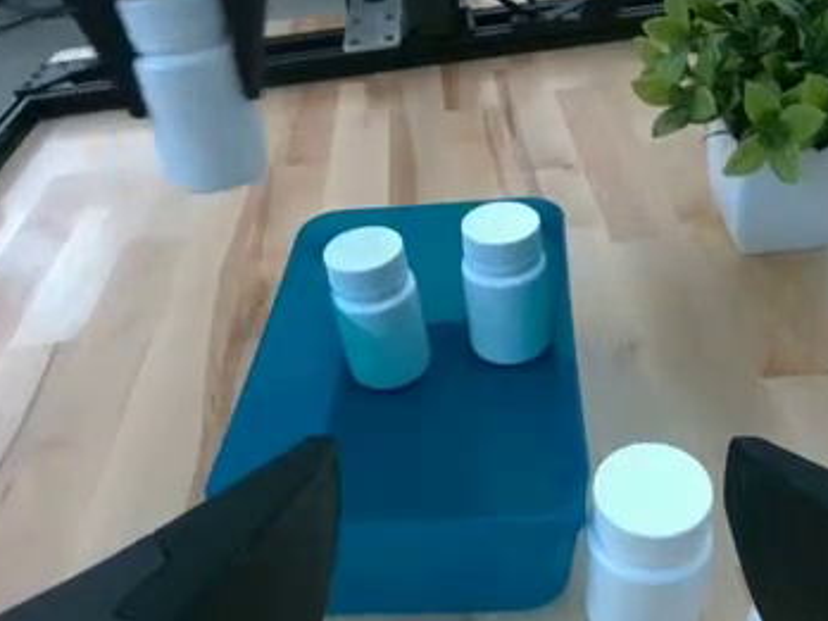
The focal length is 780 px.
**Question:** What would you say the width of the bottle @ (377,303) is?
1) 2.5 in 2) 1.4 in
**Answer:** 2)

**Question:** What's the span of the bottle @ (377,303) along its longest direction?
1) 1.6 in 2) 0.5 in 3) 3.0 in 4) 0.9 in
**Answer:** 3)

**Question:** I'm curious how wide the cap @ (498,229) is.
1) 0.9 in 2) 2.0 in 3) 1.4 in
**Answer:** 3)

